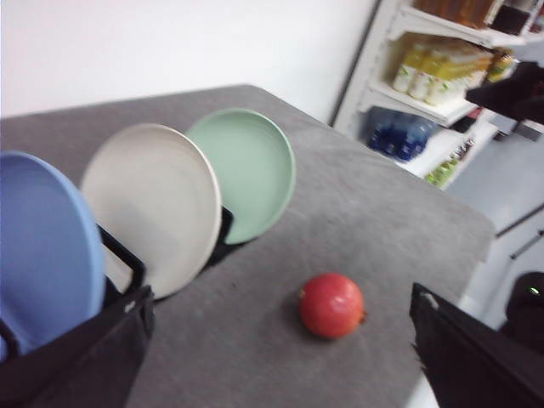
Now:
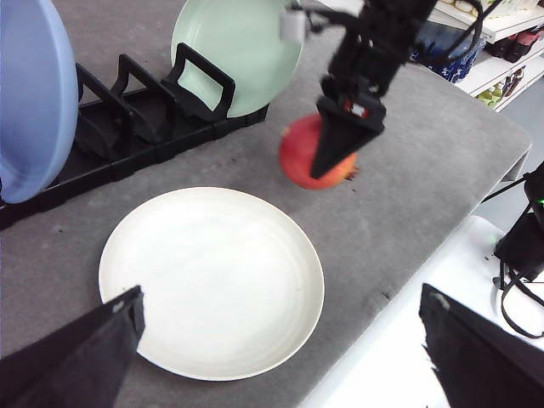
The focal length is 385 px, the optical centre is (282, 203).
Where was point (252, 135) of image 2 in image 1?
[248, 255]
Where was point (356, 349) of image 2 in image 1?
out of view
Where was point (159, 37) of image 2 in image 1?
hidden
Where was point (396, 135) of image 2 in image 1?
[378, 238]
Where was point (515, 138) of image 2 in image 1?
[482, 228]
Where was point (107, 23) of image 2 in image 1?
hidden
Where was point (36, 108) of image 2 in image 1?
[57, 278]
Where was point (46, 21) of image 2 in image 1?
[79, 215]
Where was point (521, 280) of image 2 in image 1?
hidden
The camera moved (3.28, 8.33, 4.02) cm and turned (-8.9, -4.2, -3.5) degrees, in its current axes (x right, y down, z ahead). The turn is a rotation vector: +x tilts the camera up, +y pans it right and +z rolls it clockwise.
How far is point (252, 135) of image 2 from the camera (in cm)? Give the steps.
In image 1: (248, 255)
Lens distortion: small
Without the rotation = (248, 255) rotated by (8.9, 4.2, 3.5) degrees = (275, 194)
Parallax in y = 194 - 135 = 59 px
Pixels from centre = 194 - 203 = -9 px
Depth = (focal length * move down - pixels from centre * move ahead) / parallax = (385 * 8.33 - (-9) * 4.02) / 59 = (3207.05 - (-36.18)) / 59 = 3243.23 / 59 = 55.0 cm
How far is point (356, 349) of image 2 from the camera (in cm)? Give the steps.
In image 1: out of view, so can't triangulate
Estimated depth ≈ 37.1 cm
